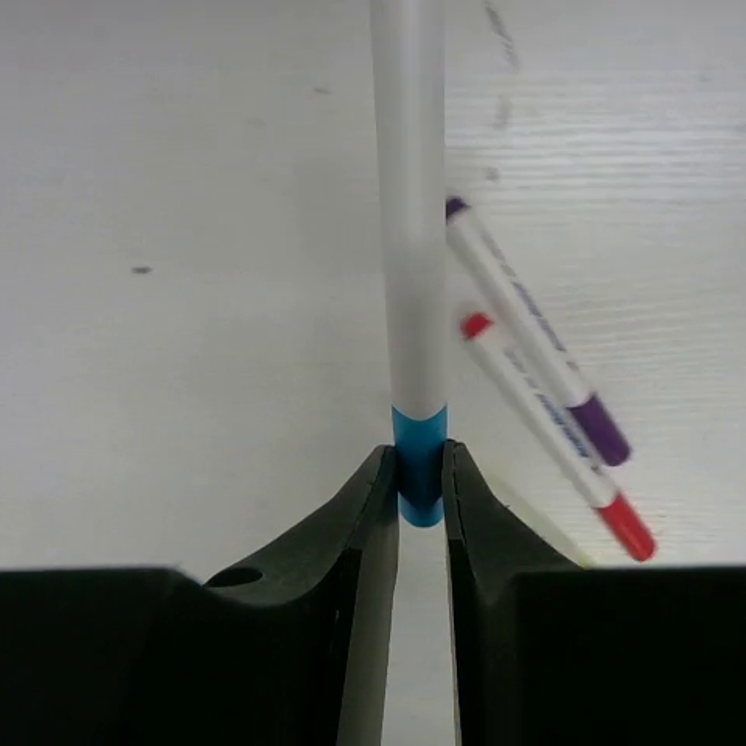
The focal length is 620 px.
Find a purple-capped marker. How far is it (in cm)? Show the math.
Position in the image: (470, 241)
Edges: (517, 342), (548, 321)
Size in pixels = sqrt((548 - 517)^2 + (342 - 321)^2) = 37 px
Real size: about 1.4 cm
Distance from the camera = focal length * real size / size in pixels = 620 * 1.4 / 37 = 23.5 cm
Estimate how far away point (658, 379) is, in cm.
24.3
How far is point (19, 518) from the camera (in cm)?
27.3
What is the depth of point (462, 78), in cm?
22.3
